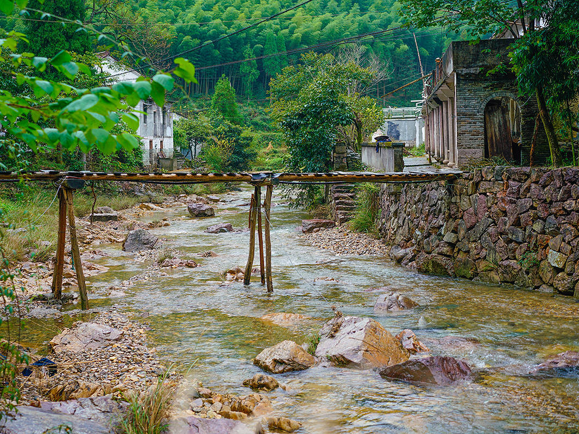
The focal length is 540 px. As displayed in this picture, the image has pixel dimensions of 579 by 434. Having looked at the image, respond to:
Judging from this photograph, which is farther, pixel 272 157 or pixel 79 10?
pixel 272 157

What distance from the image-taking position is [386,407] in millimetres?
5670

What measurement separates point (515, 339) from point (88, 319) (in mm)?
6711

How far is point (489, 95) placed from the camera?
13.6 meters

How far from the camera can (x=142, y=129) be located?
33541 millimetres

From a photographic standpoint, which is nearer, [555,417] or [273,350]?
[555,417]

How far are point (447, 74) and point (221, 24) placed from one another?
148 feet

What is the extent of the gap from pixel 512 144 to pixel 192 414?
12.6 m

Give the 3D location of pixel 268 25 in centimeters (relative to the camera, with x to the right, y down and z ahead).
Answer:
(-241, -2237, 6238)

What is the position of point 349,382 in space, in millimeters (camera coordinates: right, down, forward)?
(712, 1975, 6404)

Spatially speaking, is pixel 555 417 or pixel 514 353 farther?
pixel 514 353

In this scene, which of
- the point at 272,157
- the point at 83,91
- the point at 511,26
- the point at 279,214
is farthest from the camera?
the point at 272,157

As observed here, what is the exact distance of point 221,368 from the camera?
6775 millimetres

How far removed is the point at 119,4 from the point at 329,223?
18.6 m

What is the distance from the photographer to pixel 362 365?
6833 millimetres

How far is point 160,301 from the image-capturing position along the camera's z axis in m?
10.3

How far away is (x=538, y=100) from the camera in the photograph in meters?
11.1

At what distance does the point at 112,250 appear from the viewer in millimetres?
16011

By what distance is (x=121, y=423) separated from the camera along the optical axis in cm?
444

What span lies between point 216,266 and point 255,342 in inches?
239

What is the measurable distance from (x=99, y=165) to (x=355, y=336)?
17826mm

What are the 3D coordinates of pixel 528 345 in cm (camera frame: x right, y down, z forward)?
(335, 181, 754)

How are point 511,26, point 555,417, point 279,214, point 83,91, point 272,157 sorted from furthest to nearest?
point 272,157
point 279,214
point 511,26
point 555,417
point 83,91
